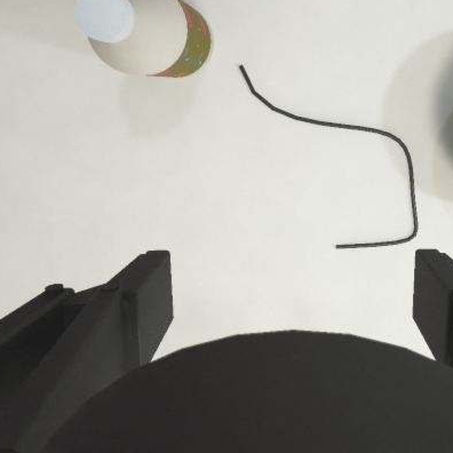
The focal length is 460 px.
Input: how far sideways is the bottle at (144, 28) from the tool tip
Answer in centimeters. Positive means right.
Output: -9.3
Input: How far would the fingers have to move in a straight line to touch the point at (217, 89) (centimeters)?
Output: 31.2
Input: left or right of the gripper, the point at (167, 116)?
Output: left
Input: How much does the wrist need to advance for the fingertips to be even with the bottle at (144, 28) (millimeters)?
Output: 149
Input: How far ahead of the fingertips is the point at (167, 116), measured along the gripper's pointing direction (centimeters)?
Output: 29.7
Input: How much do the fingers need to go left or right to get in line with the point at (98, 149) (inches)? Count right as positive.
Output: -7.5
